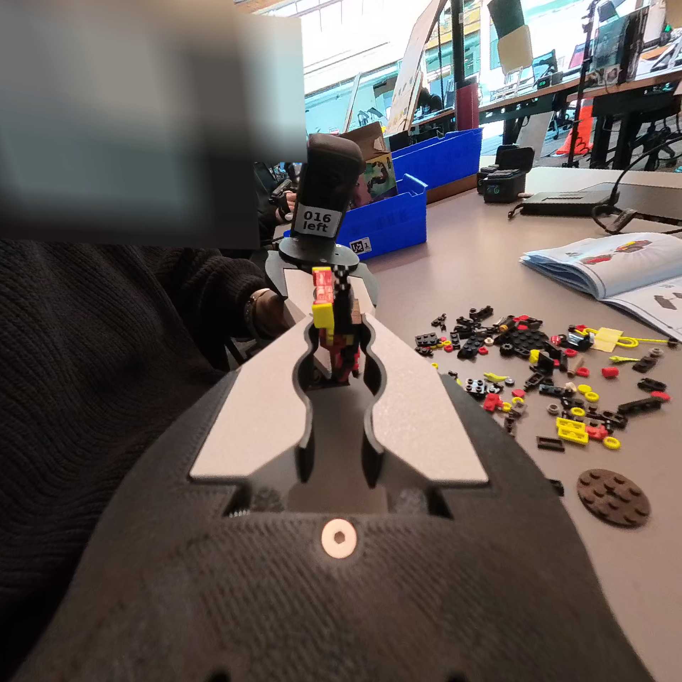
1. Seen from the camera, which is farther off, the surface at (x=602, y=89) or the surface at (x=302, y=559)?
surface at (x=602, y=89)
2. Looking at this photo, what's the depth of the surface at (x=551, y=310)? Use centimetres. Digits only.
31.3
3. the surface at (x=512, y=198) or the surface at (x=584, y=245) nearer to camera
surface at (x=584, y=245)
